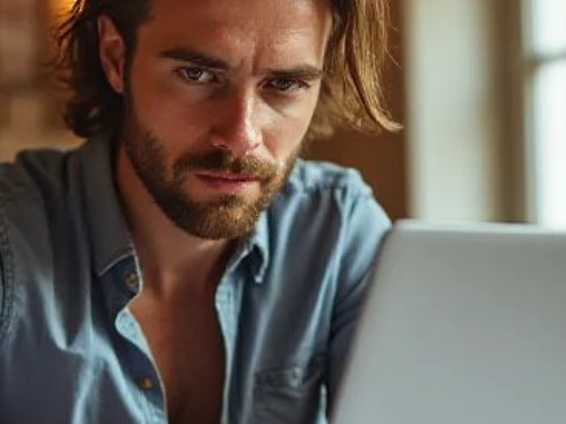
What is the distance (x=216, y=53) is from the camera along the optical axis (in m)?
1.57

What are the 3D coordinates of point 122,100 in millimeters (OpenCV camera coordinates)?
(-199, -138, 1914)

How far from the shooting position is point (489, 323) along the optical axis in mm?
922

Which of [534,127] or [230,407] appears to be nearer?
[230,407]

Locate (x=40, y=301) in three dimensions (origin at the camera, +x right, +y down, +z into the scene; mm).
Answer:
(-258, 95, 1636)

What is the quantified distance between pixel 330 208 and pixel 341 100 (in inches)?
8.7

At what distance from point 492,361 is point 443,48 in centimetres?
328

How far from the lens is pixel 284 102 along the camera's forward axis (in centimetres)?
163

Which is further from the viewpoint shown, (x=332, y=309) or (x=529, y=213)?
(x=529, y=213)

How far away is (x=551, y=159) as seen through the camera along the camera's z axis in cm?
408

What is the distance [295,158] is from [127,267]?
0.22m

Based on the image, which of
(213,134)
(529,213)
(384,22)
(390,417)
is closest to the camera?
(390,417)

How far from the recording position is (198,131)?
161 cm

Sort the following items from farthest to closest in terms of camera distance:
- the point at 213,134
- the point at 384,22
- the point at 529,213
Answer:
the point at 529,213 → the point at 384,22 → the point at 213,134

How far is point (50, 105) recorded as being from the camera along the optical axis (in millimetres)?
5039

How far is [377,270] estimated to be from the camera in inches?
33.7

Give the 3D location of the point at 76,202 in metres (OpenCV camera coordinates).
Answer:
(-0.23, -0.01, 1.74)

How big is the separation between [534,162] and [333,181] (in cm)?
228

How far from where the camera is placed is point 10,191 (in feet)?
5.54

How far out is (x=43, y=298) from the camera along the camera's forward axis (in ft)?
5.37

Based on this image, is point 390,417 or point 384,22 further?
point 384,22

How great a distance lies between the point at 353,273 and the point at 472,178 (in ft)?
7.73

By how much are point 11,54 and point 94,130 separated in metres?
3.08
